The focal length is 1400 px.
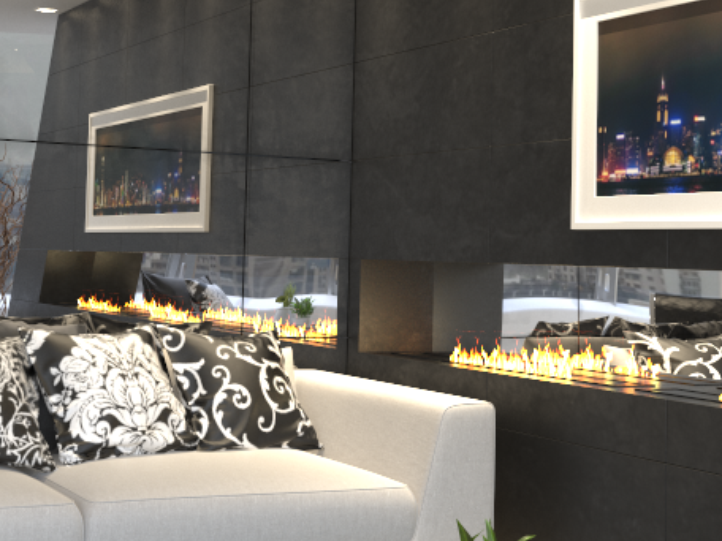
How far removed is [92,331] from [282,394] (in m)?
0.88

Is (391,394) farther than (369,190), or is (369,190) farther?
(369,190)

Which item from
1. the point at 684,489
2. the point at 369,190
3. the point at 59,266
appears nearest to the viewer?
the point at 684,489

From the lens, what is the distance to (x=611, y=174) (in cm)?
466

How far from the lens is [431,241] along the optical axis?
5.63m

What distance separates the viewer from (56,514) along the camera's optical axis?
4.16m

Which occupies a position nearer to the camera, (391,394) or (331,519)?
(331,519)

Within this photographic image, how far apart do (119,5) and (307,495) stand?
89.0 inches

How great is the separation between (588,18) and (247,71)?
1.73 m

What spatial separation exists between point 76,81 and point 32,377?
4.37ft

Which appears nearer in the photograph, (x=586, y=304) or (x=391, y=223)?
(x=586, y=304)

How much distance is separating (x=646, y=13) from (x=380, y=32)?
1713 mm

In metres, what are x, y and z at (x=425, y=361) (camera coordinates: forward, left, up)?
(5.70, -0.25, -0.36)

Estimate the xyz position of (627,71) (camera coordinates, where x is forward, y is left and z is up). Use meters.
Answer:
(4.60, -0.86, 0.65)

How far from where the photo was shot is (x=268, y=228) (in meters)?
6.02

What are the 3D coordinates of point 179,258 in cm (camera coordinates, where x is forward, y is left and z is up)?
(582, 75, 5)

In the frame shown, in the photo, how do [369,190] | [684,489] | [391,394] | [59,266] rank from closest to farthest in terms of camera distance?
1. [684,489]
2. [391,394]
3. [59,266]
4. [369,190]

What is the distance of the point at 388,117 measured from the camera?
5.94 meters

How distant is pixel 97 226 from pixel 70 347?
84 cm

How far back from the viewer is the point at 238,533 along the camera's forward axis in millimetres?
4444

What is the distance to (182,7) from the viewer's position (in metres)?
5.80

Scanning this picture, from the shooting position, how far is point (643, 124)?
14.9ft

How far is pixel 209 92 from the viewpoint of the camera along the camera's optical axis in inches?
231
